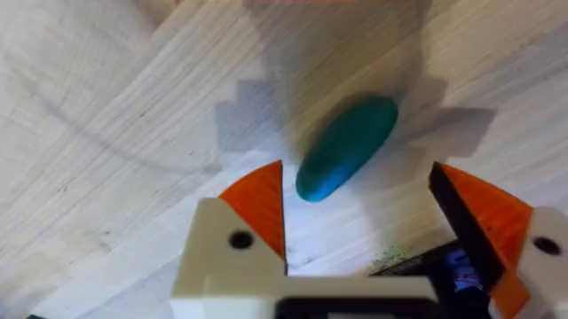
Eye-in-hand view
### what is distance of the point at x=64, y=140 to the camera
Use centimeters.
About 21.8 centimeters.

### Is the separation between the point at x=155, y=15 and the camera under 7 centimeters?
Nope.

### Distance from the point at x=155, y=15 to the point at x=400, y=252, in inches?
About 10.9 inches.

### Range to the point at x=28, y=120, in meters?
About 0.208 meters.

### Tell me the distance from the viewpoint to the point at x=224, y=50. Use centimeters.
About 17.9 centimeters.

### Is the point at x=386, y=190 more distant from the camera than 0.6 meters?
Nope.

